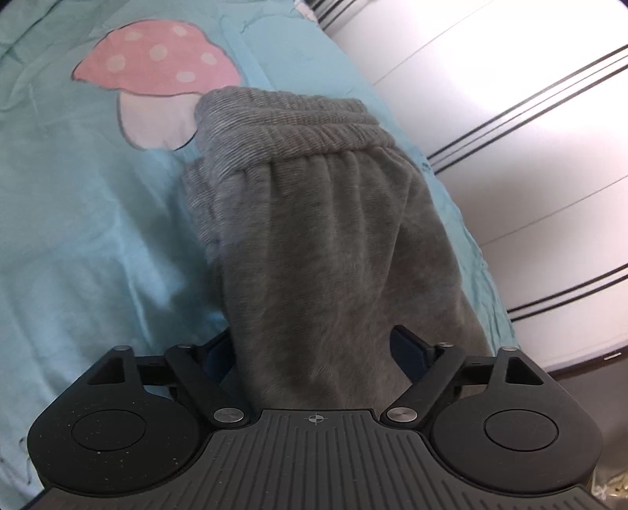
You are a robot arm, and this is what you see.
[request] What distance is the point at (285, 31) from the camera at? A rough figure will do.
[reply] Roughly 277 mm.
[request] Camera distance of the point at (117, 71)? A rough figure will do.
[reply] Approximately 133 mm.
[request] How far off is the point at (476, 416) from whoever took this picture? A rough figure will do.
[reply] Around 56 mm.
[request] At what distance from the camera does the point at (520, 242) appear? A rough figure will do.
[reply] 1005 mm from the camera.
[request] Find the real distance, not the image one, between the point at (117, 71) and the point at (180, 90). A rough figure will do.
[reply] Best guess: 51 mm.
